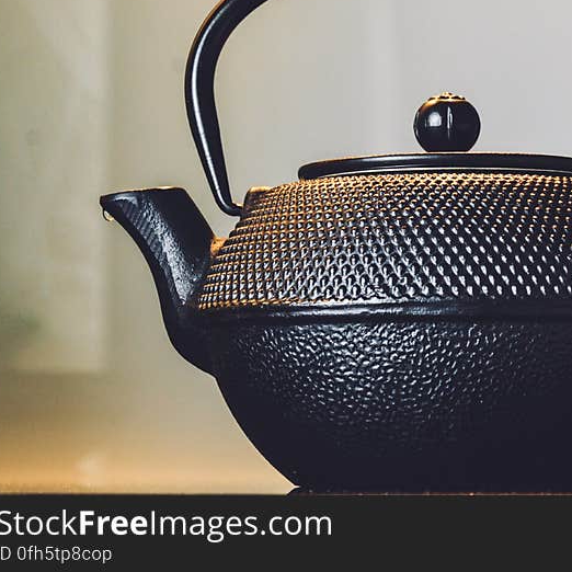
### How far into the scene is the teapot lid near <449, 148>, counting from the camera in inches? Answer in JSON.
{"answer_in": 21.6}

